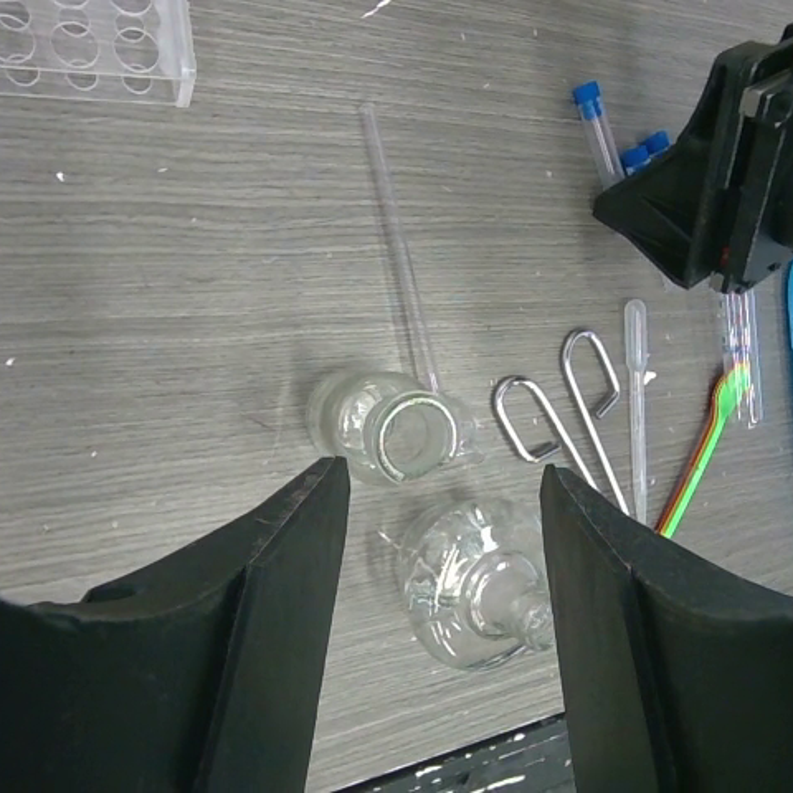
Which side of the frame should the arm head for if it wants to avoid the blue-capped test tube located at <588, 94>: left or right?
A) right
B) left
B
To slide the pipette located at <636, 334> toward the centre of the photo, which side of it should I push, right or left?
A) left
B) right
B
